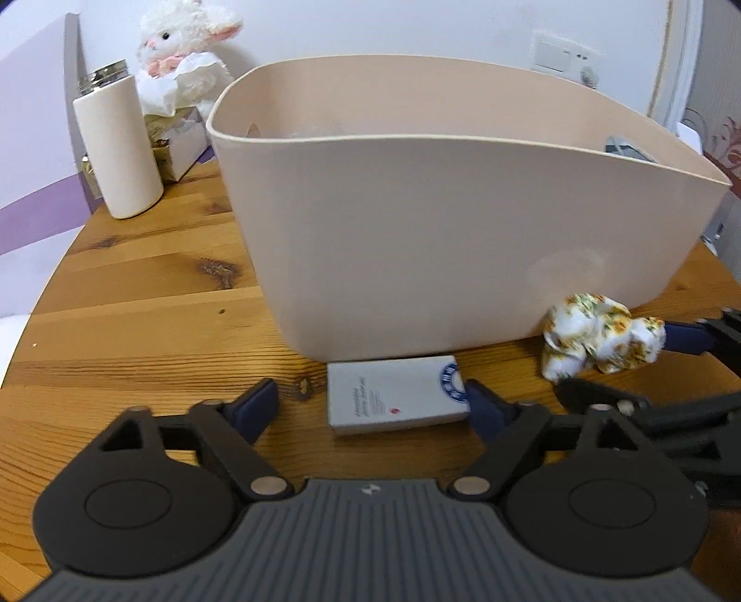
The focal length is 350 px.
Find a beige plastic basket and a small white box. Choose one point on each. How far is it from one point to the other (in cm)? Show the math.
Beige plastic basket: pixel (417, 205), depth ≈ 9.1 cm
Small white box: pixel (420, 391), depth ≈ 14.5 cm
Difference across the image ≈ 6.5 cm
Depth difference = 14.5 − 9.1 = 5.4 cm
Total distance = √(difference across the image² + depth difference²) = √(6.5² + 5.4²) = 8.5 cm
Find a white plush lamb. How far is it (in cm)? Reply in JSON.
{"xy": [178, 74], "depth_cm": 29.6}
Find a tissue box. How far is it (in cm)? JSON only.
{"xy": [178, 139], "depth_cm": 30.4}
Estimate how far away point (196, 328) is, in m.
0.185
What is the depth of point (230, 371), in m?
0.167
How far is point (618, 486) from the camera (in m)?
0.049
